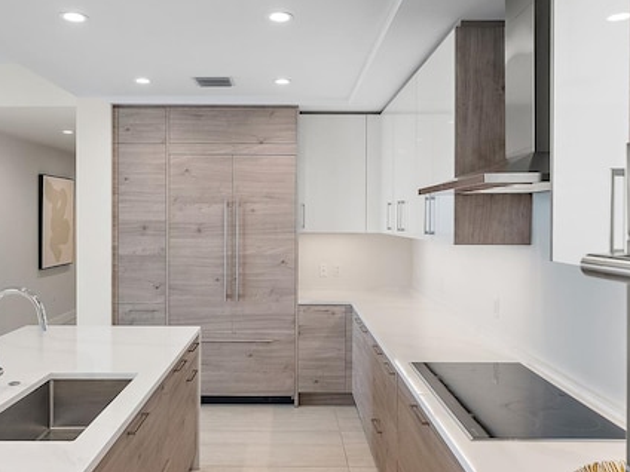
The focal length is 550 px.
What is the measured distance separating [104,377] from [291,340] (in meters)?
2.38

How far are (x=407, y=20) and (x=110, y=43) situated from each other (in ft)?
5.20

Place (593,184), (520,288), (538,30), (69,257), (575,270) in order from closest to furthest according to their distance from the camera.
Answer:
(593,184) < (538,30) < (575,270) < (520,288) < (69,257)

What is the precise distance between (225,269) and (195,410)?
143 cm

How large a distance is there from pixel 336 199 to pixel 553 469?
3376 mm

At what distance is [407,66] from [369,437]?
2.30 meters

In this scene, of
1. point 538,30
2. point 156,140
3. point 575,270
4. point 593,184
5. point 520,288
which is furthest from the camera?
point 156,140

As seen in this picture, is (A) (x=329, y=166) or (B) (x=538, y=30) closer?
(B) (x=538, y=30)

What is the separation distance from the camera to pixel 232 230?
14.3 ft

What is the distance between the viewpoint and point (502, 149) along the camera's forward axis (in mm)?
2461

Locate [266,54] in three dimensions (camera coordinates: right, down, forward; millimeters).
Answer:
(-280, -1045, 3111)

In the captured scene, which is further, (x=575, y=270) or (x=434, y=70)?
(x=434, y=70)

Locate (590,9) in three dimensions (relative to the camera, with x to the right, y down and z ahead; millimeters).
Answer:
(689, -569, 1393)

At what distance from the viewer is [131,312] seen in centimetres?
433

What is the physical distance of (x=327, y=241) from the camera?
4.93m

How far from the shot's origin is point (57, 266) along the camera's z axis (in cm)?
704

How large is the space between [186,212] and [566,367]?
299cm

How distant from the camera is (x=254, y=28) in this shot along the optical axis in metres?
2.71

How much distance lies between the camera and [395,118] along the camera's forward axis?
152 inches

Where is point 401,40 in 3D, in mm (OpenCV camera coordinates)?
(433, -980, 2746)

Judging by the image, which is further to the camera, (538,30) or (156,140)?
(156,140)

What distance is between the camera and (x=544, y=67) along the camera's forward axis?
184 cm

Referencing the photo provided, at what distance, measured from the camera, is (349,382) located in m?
4.36
